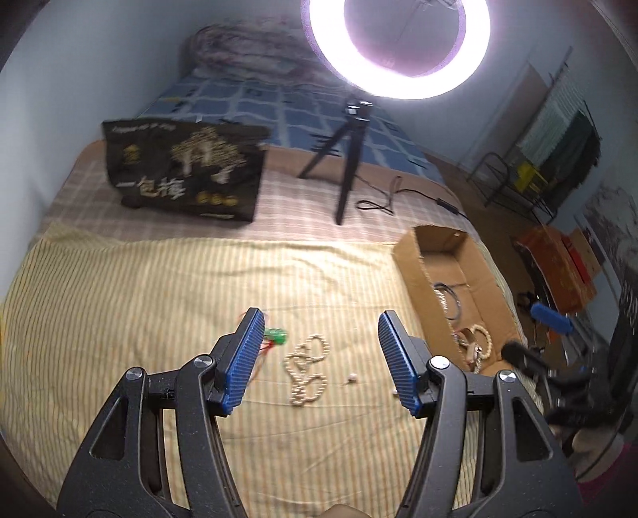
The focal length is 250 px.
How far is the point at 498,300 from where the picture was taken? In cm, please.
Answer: about 34.7 cm
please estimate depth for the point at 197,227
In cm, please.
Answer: about 31.6 cm
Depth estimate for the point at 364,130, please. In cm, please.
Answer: about 34.2 cm
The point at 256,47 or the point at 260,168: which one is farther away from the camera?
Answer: the point at 256,47
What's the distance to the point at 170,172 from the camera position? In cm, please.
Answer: about 26.8 cm
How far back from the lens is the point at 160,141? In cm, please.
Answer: about 23.4 cm
